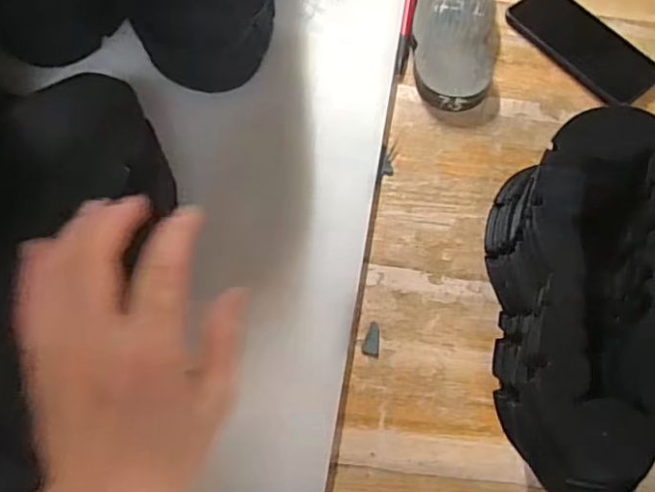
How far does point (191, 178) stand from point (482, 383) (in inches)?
10.95

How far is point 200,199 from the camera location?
473 mm

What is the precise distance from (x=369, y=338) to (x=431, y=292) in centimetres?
6.3

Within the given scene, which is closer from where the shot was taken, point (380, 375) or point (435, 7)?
point (380, 375)

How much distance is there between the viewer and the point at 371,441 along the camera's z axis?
400 mm

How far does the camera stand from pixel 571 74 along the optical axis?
0.544 metres

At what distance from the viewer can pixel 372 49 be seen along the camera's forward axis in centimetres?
55.0

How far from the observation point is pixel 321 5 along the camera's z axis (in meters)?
0.570

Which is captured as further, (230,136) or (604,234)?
(230,136)

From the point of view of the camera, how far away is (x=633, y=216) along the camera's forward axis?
362 mm

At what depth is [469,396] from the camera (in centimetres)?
41.0

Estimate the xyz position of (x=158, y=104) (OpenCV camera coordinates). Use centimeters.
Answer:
(-13.4, -11.6, 50.5)

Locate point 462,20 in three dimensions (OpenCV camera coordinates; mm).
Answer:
(134, -218, 542)

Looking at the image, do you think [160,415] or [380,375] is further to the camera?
[380,375]

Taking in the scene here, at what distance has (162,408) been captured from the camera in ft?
0.881

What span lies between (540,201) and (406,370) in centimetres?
15.8

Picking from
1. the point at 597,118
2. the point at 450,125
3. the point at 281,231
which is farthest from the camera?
the point at 450,125

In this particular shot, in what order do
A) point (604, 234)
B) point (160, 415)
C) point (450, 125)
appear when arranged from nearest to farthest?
1. point (160, 415)
2. point (604, 234)
3. point (450, 125)

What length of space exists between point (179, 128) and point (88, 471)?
0.303 metres

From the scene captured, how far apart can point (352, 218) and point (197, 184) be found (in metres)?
0.124

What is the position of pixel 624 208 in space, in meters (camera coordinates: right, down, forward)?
(0.205, -0.026, 0.365)

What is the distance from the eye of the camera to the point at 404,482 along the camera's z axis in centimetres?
38.7

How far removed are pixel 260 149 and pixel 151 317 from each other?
26.1 centimetres
